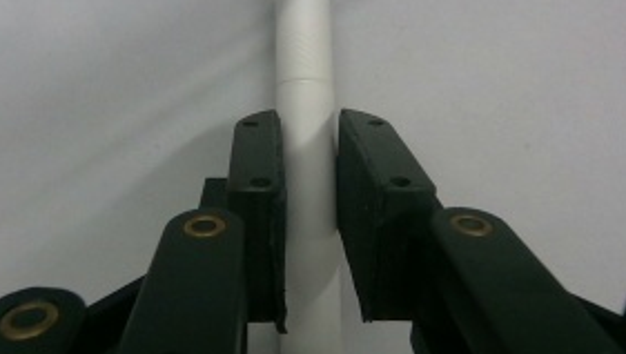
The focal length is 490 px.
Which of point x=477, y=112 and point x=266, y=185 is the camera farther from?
point x=477, y=112
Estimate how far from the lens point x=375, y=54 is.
0.120 metres
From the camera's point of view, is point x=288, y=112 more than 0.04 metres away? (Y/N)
Y
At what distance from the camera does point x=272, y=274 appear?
0.081 metres
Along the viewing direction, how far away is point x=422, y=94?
0.121 metres
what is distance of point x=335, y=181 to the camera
0.098 metres
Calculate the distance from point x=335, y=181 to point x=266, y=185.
0.023 metres
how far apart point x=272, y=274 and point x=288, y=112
0.033 metres
